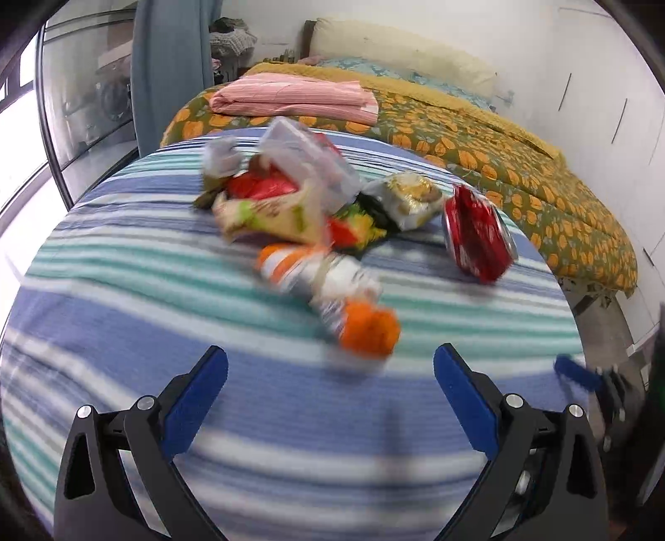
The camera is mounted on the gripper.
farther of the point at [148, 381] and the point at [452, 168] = the point at [452, 168]
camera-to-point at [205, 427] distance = 107 mm
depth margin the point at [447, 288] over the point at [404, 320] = 27 mm
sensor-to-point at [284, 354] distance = 146 mm
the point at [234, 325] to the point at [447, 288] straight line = 168 mm
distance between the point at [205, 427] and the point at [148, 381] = 47 mm
